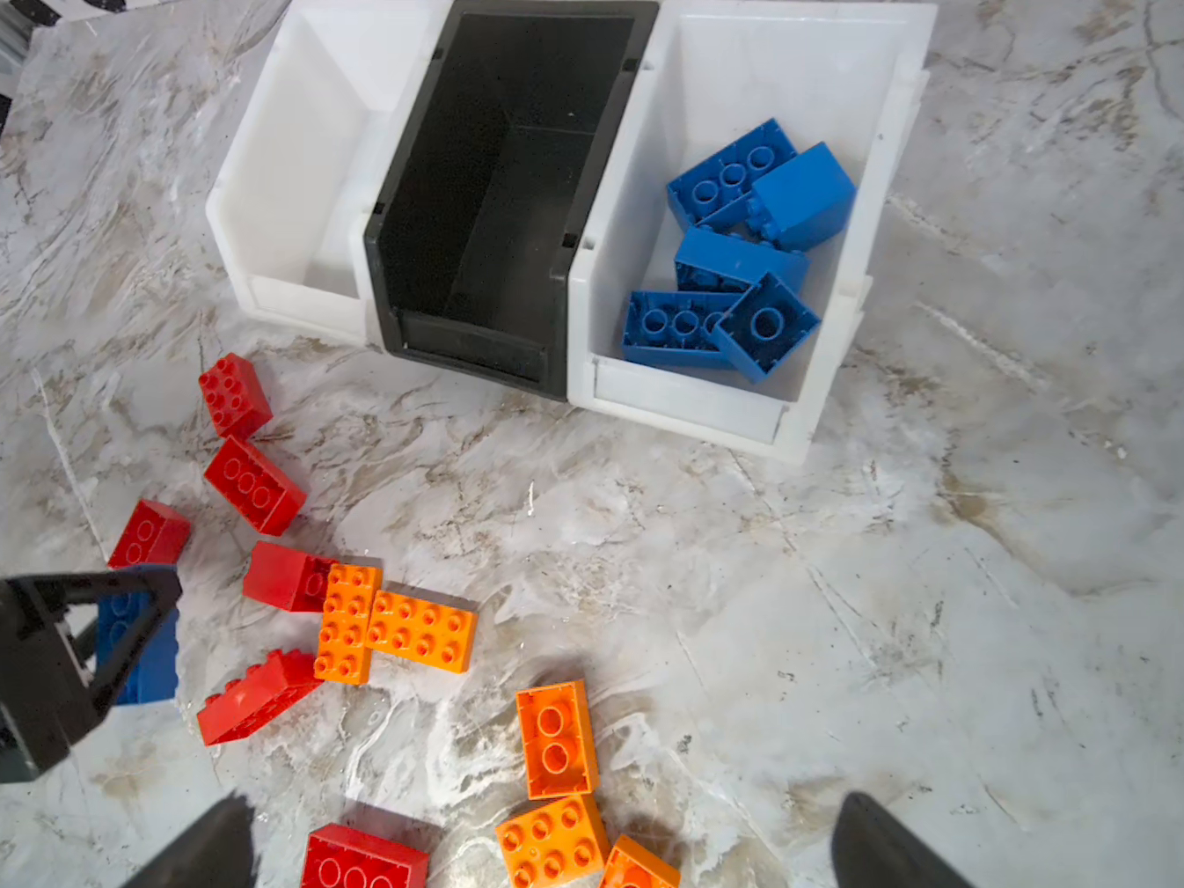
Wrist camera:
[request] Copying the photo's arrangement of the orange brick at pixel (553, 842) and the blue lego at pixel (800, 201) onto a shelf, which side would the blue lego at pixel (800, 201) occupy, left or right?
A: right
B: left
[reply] A
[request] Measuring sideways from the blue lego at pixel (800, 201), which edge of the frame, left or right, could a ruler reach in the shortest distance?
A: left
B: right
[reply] B
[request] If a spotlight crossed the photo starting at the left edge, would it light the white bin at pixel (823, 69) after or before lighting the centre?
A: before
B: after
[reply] B
